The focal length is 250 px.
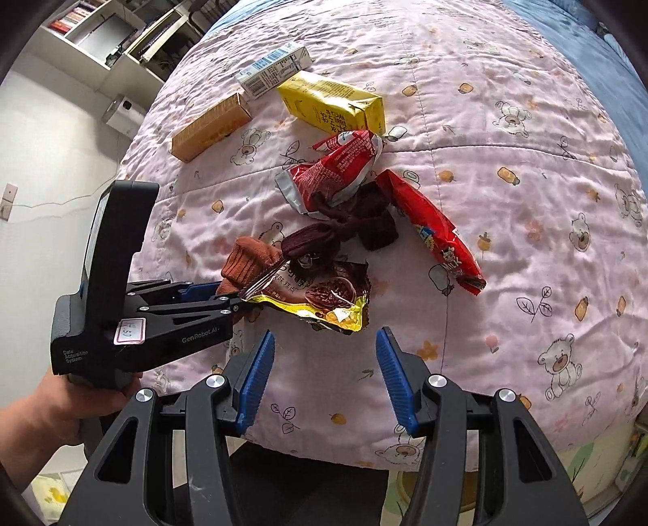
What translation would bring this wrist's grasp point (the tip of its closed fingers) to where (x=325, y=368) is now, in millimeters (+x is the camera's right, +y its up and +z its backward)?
(1, -47, -74)

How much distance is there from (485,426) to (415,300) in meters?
0.133

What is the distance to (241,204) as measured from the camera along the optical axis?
0.859 ft

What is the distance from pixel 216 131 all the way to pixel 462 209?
1.038ft

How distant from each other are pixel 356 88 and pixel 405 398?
244mm

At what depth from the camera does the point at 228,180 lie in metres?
0.277

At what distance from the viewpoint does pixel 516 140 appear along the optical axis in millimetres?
168

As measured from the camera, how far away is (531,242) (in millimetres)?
157

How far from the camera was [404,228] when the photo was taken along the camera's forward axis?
200mm

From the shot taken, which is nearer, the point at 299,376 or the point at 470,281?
the point at 470,281

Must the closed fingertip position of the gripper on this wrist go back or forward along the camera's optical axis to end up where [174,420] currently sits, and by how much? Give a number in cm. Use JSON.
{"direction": "back", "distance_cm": 6.6}

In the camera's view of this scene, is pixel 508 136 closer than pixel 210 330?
No

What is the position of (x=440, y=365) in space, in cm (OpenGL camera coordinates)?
(9.4, -7.5, -17.3)

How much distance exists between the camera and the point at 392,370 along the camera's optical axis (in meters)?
0.096

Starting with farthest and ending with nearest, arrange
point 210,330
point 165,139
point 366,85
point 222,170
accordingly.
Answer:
point 165,139 → point 222,170 → point 366,85 → point 210,330

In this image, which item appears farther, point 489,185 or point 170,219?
point 170,219

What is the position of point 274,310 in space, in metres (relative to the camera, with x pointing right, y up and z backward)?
(-0.044, -0.035, -0.224)

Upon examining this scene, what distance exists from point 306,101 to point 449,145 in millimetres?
149

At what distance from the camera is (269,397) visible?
0.212 m

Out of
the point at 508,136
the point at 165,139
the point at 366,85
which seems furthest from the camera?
the point at 165,139

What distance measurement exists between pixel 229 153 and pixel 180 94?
0.369 m

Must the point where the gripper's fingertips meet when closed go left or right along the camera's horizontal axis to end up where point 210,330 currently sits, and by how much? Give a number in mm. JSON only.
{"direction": "left", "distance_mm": 68}

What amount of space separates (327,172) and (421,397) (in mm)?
174

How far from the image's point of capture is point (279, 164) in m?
0.252

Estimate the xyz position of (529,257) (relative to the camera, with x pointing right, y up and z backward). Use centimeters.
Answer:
(17.6, 1.2, -15.7)

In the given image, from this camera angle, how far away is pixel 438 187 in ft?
0.639

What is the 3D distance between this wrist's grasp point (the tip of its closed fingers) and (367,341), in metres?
0.079
